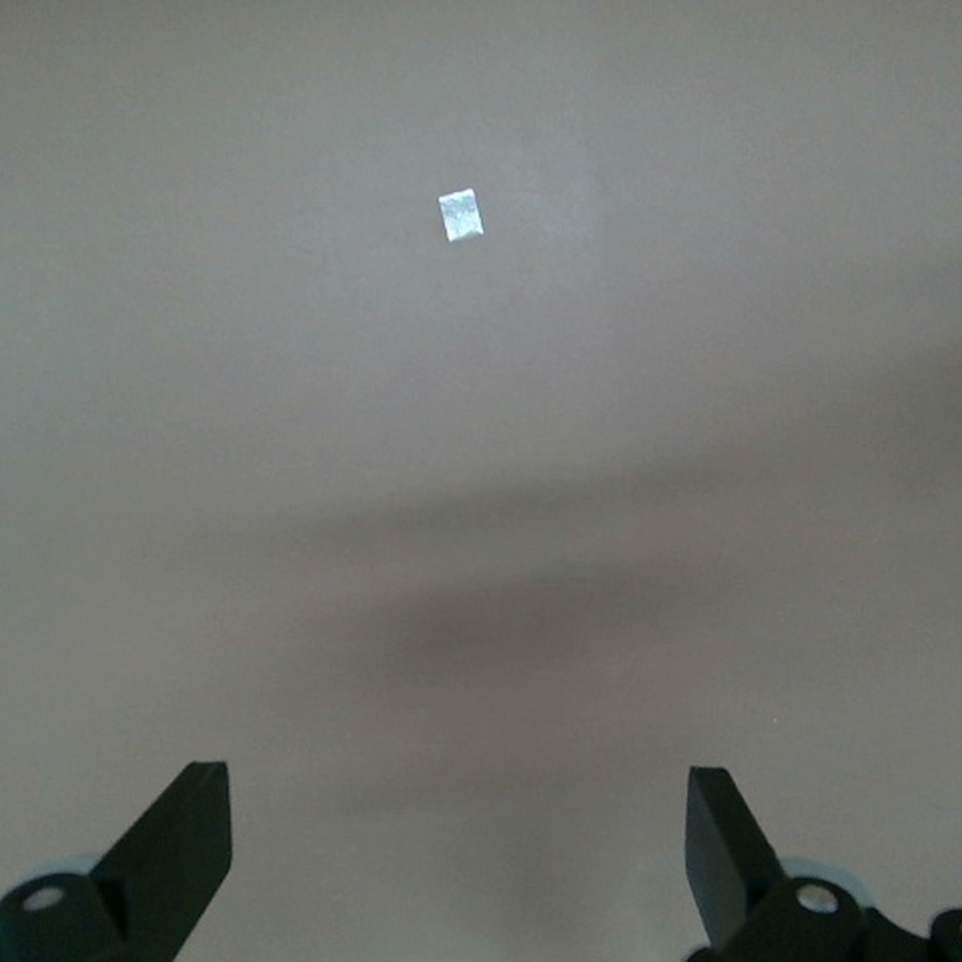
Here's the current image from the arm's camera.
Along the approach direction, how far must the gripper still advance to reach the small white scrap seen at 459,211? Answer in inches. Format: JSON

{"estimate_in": 15}

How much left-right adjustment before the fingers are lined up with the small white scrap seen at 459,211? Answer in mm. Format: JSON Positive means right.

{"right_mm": -23}

